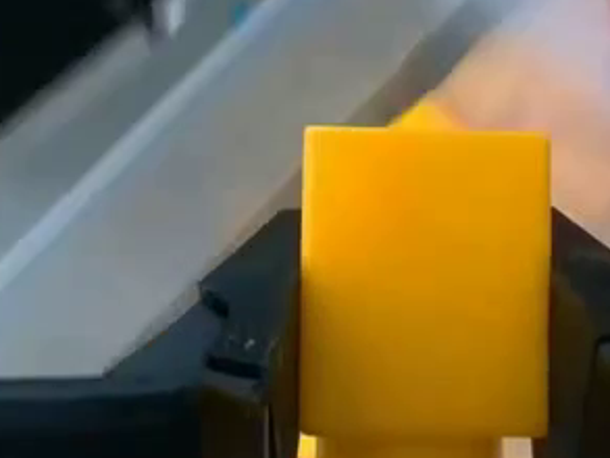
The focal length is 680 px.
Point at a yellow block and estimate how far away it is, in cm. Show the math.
Location: (423, 200)
Edges: (422, 435), (427, 131)
Size in the image = sqrt((427 - 422)^2 + (435 - 131)^2) = 304 px
Physical size: about 3.8 cm
Depth = focal length * physical size / size in the image = 680 * 3.8 / 304 = 8.5 cm
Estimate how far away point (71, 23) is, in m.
1.41
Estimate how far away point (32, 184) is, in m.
1.51
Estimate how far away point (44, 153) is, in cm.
152.5
